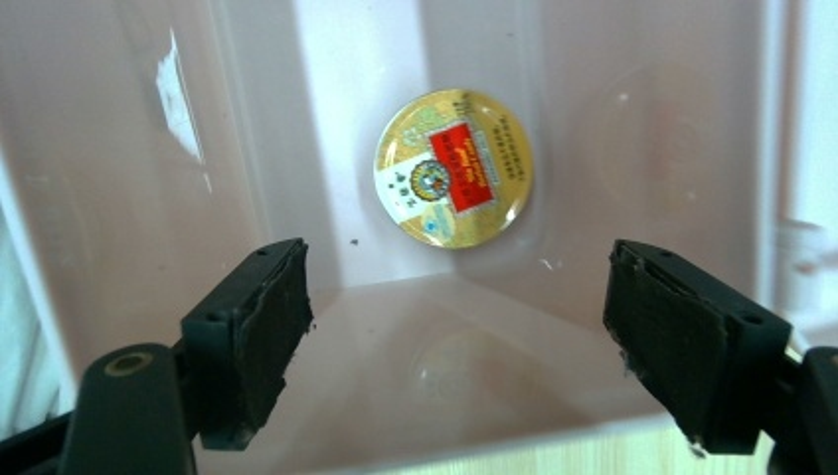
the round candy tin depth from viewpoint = 188 millimeters
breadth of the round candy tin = 69 millimeters
